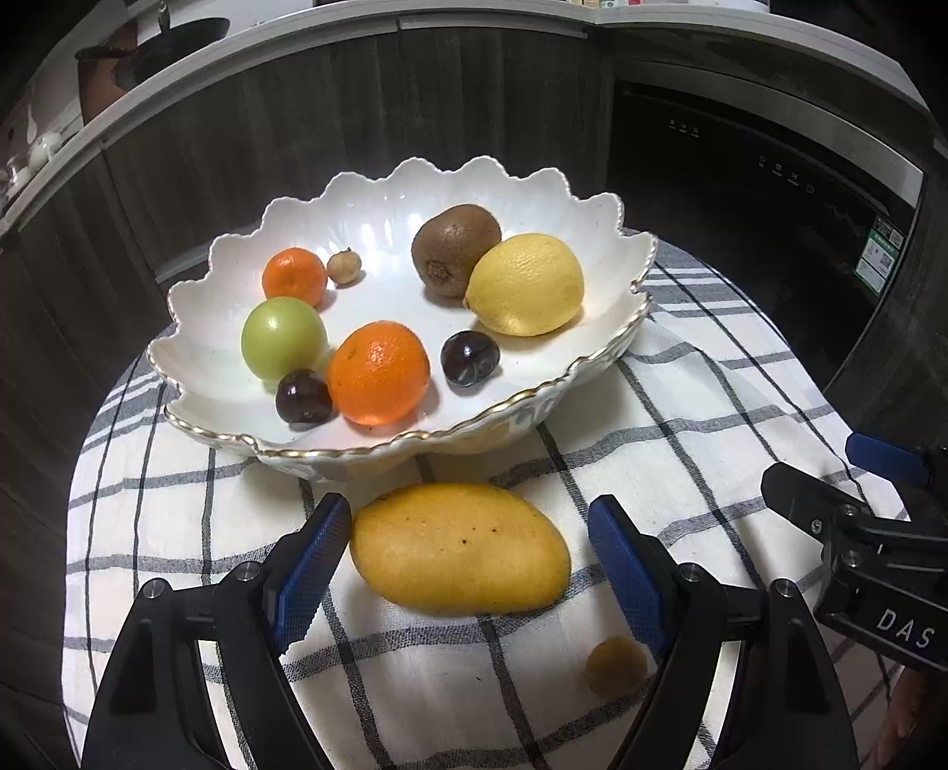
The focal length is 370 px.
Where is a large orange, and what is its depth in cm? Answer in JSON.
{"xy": [380, 372], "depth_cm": 14.4}
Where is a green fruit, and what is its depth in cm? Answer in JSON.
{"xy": [284, 335], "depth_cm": 15.7}
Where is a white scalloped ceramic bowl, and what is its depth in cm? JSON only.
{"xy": [222, 407], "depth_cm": 14.2}
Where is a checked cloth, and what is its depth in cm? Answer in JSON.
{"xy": [709, 399], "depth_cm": 17.7}
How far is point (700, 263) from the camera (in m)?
0.28
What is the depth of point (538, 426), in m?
0.17
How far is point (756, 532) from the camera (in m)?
0.12
